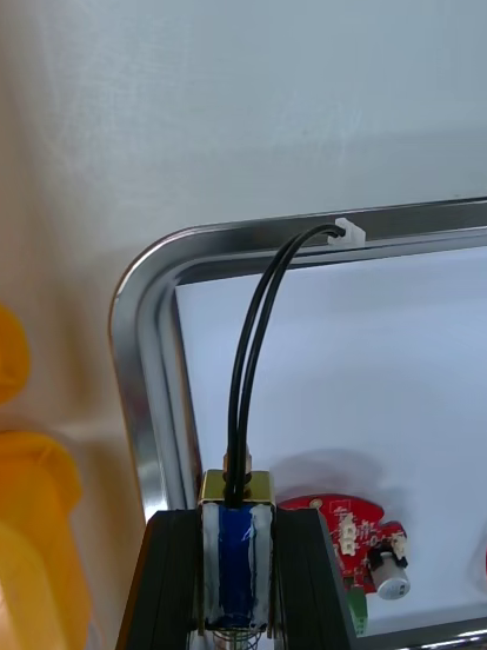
Prompt: Looking at this photo, what's the depth of point (x=392, y=418)? Give it in metres. Roughly is fine.
Response: approximately 0.22 m

Prompt: What's the spatial distance between point (x=82, y=338) and the metal tray at (x=145, y=327)? Give it in metres. Roughly is fine.
Response: approximately 0.04 m

Prompt: Could you estimate how far the metal tray at (x=145, y=327) is from the camera? Give it in metres. Roughly is fine.
Response: approximately 0.18 m

Prompt: please estimate depth for point (x=122, y=19)
Give it in metres. Roughly is fine.
Response: approximately 0.17 m

Prompt: Determine whether point (x=187, y=284) is positioned farther from the camera than point (x=41, y=550). Reply YES or NO.
Response: YES

Prompt: Point (x=207, y=442) — depth? Give it in metres. Roughly is fine.
Response: approximately 0.22 m

Prompt: Estimate how far from the lens point (x=82, y=338) is. Give it in metres. Roughly is fine.
Response: approximately 0.20 m

